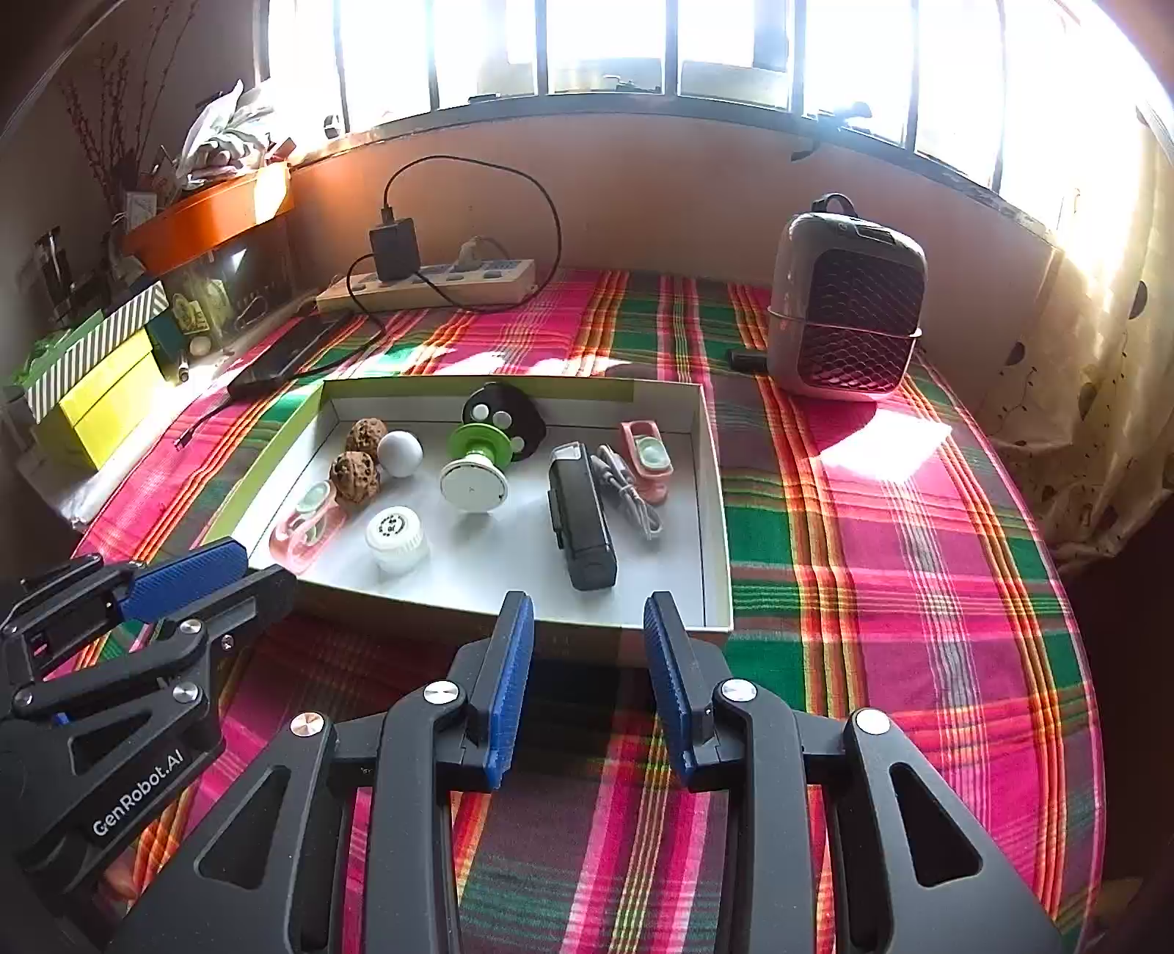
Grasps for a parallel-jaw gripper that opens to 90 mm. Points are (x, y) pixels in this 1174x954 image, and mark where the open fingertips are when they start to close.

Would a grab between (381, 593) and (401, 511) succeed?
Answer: Yes

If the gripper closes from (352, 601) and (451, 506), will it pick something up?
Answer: No

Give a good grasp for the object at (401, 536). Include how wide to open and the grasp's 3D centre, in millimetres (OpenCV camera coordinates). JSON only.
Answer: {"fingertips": [[359, 573], [446, 528]], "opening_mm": 49, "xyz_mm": [-86, 28, 202]}

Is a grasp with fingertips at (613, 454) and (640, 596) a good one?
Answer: No

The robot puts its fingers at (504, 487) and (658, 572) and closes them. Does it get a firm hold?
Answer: No

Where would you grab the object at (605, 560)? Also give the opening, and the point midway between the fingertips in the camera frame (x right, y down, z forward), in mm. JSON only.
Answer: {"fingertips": [[528, 534], [623, 520]], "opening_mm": 45, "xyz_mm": [-4, 16, 208]}

